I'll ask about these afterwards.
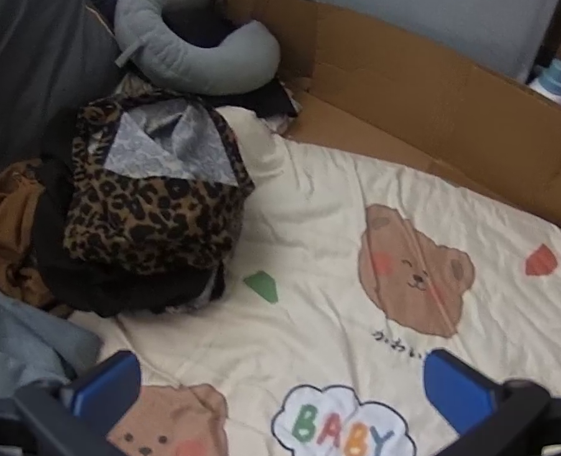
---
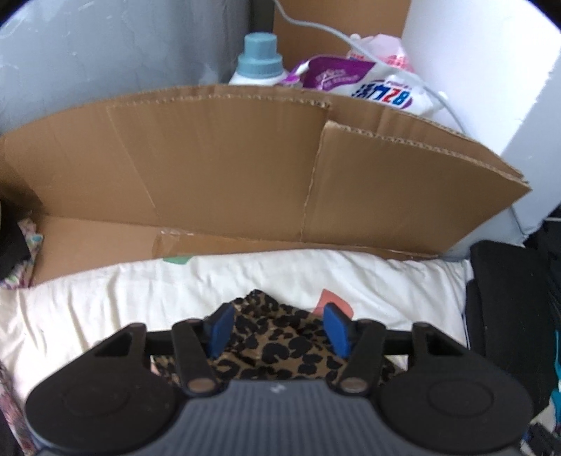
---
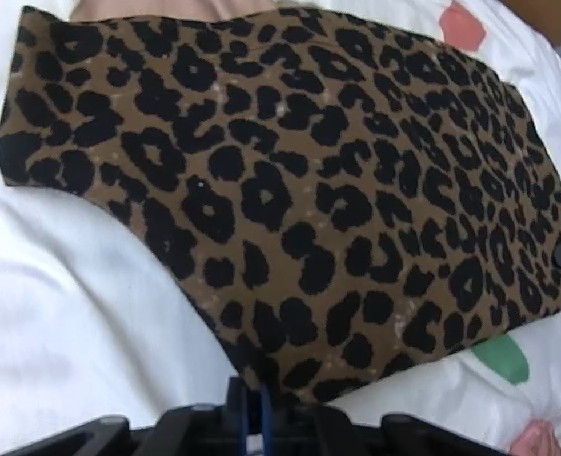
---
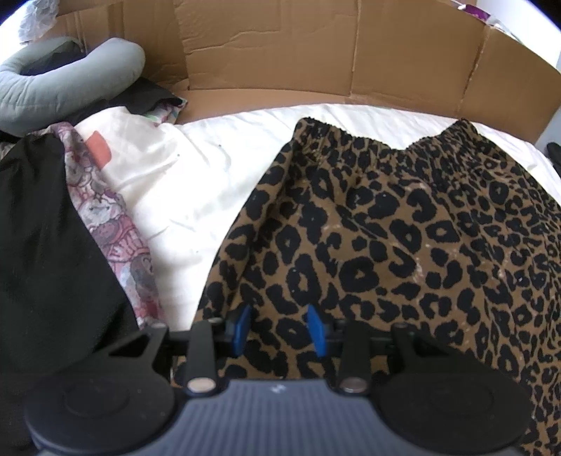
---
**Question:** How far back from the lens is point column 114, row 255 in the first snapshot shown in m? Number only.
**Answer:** 0.458

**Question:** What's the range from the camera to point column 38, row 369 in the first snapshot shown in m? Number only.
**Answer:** 0.457

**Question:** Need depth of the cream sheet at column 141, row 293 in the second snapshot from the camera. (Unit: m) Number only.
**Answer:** 0.307

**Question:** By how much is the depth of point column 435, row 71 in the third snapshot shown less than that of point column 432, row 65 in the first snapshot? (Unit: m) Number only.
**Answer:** 0.319

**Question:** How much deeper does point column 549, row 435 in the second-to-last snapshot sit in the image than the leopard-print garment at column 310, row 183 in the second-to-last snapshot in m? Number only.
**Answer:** 0.058

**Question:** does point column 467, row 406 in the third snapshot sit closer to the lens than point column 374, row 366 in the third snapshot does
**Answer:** No

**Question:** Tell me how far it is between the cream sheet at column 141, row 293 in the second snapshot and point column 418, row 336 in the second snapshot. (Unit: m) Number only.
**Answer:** 0.333

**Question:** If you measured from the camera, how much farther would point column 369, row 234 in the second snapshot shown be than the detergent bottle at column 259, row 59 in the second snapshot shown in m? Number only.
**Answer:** 0.073

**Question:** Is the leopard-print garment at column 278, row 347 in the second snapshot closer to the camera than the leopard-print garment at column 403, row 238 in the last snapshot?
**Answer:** No

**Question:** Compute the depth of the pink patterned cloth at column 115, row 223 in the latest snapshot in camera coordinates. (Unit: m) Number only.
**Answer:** 0.168

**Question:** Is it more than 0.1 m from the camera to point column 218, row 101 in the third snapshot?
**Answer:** Yes

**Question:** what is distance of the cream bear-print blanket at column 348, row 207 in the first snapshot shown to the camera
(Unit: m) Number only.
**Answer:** 0.655

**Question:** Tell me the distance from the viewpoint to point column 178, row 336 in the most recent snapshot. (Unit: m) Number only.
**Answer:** 0.086

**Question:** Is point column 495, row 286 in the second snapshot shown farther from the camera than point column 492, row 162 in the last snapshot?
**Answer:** Yes

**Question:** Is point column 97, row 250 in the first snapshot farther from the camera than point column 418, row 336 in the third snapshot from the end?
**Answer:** Yes

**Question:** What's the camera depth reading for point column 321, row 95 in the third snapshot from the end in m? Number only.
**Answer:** 0.196

